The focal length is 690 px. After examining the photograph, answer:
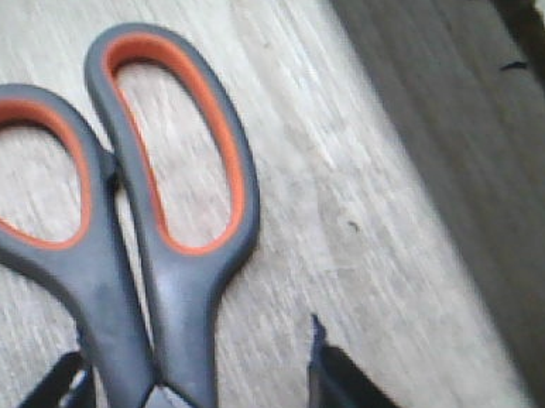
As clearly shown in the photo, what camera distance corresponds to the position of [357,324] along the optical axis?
0.588 feet

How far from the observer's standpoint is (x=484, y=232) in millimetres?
179

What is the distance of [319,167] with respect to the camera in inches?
7.65

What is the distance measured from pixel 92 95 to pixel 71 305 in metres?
0.057

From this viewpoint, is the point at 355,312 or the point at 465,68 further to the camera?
the point at 355,312

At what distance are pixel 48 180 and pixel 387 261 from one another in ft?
0.302

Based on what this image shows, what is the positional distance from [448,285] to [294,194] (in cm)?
4.7

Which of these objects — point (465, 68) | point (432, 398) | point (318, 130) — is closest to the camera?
point (465, 68)

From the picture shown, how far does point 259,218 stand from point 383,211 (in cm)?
3.7

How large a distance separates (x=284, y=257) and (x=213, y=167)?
31 mm

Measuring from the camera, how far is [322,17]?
0.701 ft

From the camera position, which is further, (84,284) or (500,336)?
(500,336)

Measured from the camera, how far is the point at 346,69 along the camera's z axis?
20.9cm

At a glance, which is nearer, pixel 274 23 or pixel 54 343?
pixel 54 343

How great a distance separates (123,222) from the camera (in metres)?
0.173

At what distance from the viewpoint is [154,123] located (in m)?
0.187

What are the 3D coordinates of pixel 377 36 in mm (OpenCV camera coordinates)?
(30, -48, 202)

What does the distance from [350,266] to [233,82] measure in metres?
0.062

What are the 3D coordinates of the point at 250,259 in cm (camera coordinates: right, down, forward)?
(-0.6, 1.4, 18.0)

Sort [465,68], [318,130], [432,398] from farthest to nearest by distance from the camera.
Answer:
[318,130], [432,398], [465,68]

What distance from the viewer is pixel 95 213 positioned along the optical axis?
16.6 cm

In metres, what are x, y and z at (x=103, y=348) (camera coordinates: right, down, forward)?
(-0.039, 0.033, 0.156)

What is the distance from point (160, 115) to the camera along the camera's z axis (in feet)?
0.617
